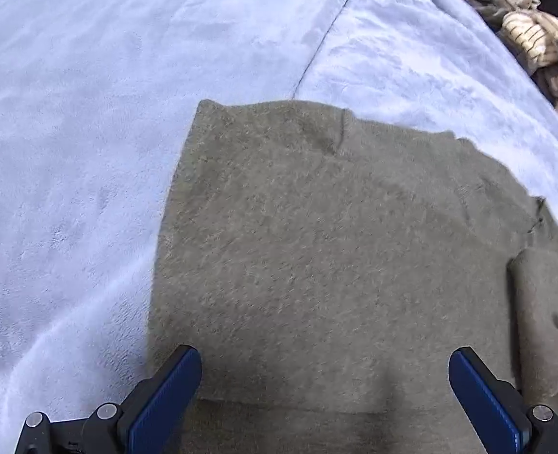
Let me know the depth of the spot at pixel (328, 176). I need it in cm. About 18.1 centimeters from the camera.
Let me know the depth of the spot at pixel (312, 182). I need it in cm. About 17.8 centimeters from the camera.
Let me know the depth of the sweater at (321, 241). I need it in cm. About 16.8 centimeters from the camera.
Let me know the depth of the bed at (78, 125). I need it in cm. About 15.9 centimeters from the camera.
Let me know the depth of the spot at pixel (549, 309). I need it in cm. About 16.2 centimeters from the camera.
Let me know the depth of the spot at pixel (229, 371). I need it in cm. About 13.4 centimeters from the camera.
